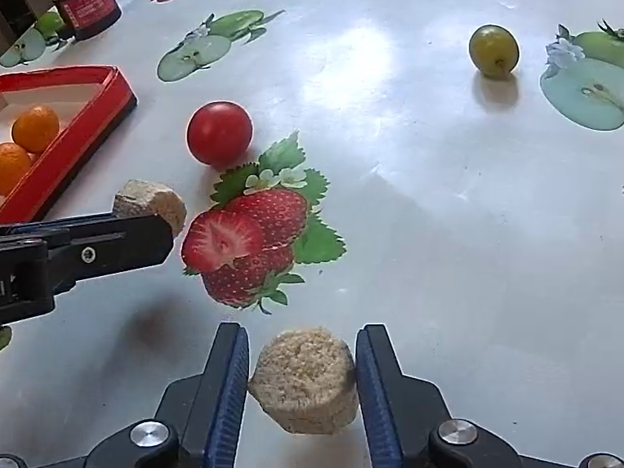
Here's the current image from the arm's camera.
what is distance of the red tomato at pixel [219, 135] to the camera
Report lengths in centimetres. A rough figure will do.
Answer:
roughly 23cm
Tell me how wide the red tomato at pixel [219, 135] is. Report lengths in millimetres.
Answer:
roughly 31mm
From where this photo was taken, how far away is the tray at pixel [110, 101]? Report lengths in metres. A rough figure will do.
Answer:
roughly 0.30m
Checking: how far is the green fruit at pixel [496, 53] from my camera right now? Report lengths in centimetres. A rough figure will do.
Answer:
roughly 22cm
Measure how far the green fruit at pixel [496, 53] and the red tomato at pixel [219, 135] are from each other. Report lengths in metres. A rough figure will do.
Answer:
roughly 0.14m
